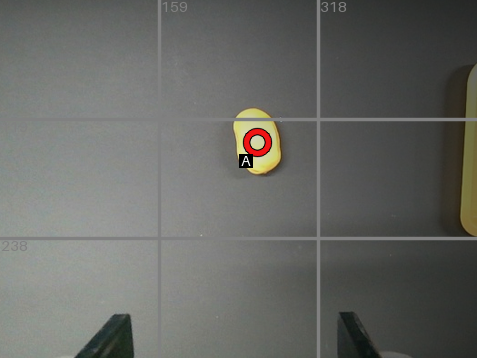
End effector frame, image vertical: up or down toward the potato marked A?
up
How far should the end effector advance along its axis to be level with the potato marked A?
347mm
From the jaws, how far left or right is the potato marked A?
right: 9mm
